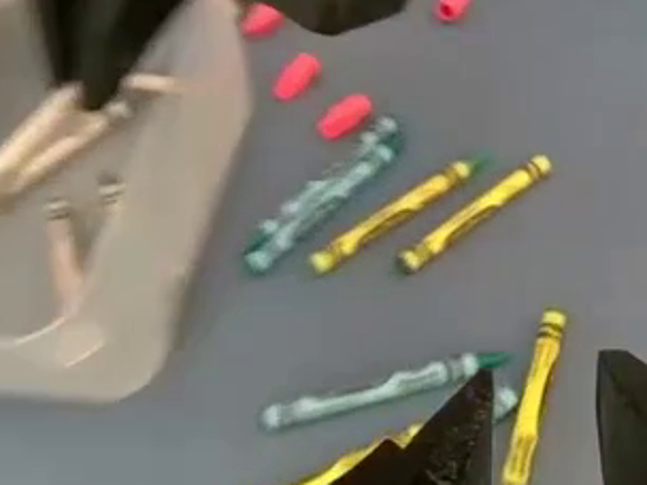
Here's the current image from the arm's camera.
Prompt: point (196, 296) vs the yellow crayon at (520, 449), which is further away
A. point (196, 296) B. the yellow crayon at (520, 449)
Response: A. point (196, 296)

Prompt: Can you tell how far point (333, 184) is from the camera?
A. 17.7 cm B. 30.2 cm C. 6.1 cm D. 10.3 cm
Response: B. 30.2 cm

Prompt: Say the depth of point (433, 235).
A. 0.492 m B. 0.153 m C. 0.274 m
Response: C. 0.274 m

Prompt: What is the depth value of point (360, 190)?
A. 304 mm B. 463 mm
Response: A. 304 mm

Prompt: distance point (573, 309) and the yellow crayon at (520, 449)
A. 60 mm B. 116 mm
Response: A. 60 mm

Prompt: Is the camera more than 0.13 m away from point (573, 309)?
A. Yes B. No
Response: A. Yes

